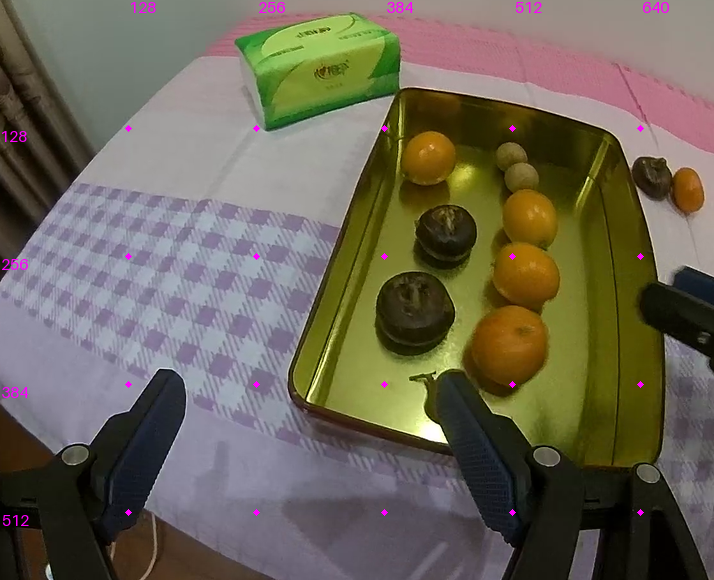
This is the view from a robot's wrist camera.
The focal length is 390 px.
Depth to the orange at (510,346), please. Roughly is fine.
175 millimetres
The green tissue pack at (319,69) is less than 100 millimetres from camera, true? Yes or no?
No
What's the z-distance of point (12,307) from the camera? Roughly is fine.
233 millimetres
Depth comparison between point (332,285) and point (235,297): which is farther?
Point (235,297)
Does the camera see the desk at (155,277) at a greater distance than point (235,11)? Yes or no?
No
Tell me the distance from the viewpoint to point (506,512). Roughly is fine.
69 millimetres
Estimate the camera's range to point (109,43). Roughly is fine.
574 millimetres
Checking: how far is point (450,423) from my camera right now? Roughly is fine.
106 millimetres
